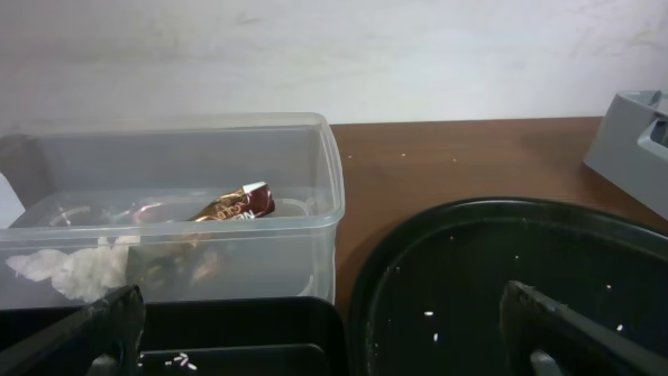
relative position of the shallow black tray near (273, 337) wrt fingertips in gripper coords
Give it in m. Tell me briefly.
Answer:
The shallow black tray near (273, 337) is 0.037 m left, 0.151 m down and 0.115 m forward.
